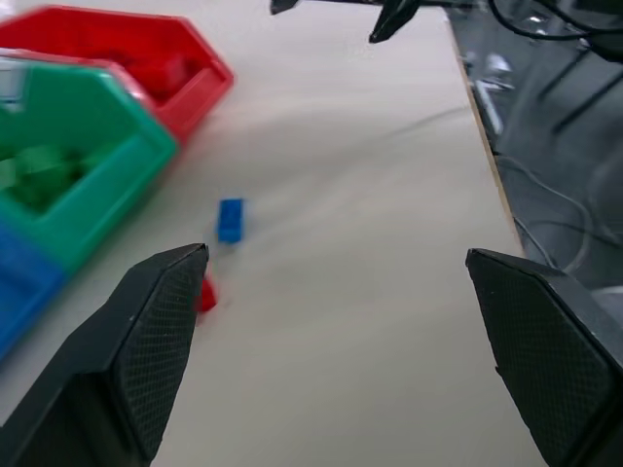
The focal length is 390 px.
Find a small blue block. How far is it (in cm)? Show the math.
Pixel: (230, 226)
Edge pixels: (218, 221), (242, 221)
Span in pixels = 242 - 218 = 24 px
Actual span ≈ 1.5 cm
Distance = focal length * actual span / span in pixels = 390 * 1.5 / 24 = 24.4 cm
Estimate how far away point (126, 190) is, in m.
0.23
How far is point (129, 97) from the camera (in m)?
0.25
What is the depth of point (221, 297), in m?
0.21
